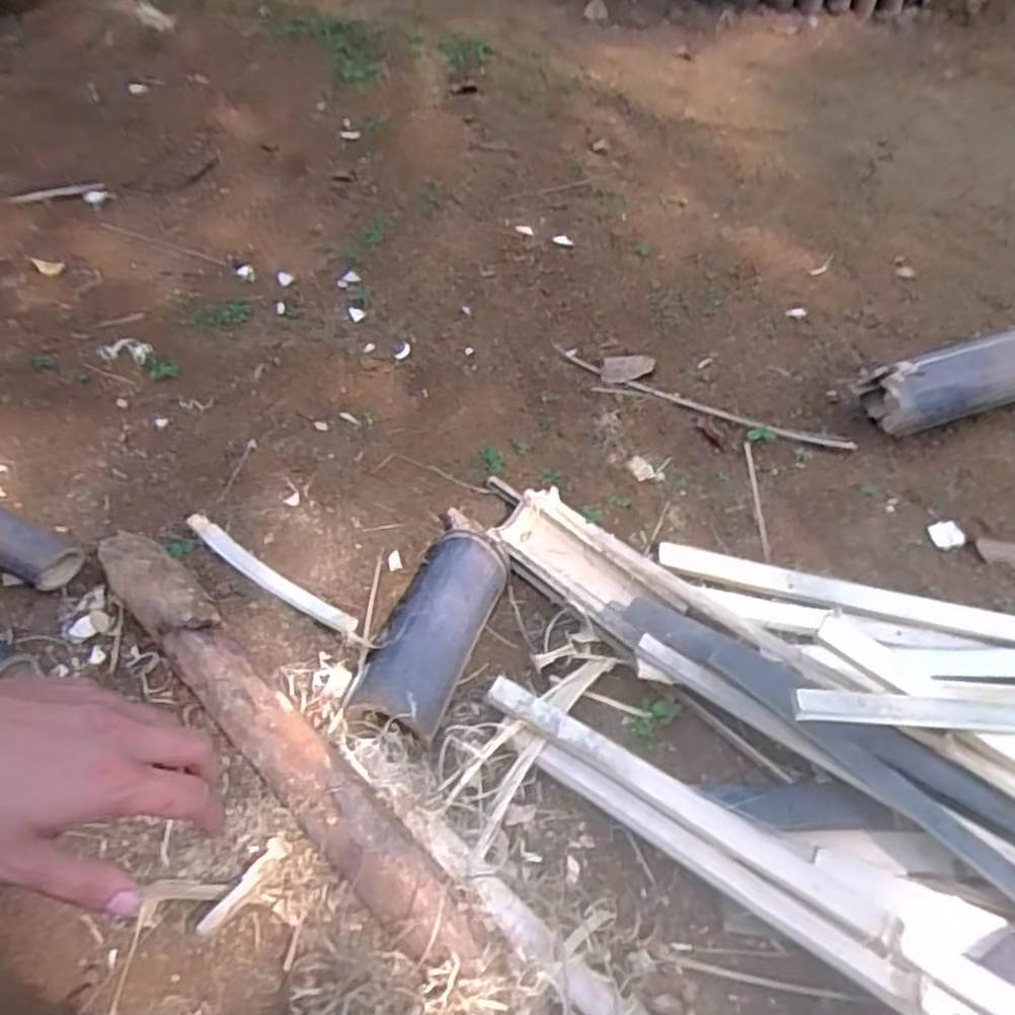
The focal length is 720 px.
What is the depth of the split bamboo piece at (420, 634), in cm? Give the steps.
Edge pixels: (479, 532), (391, 719)
True size ~ 22.8 cm
Apparent size = sqrt((479 - 391)**2 + (719 - 532)**2) = 207 px
Distance = focal length * true size / apparent size = 720 * 22.8 / 207 = 79.3 cm
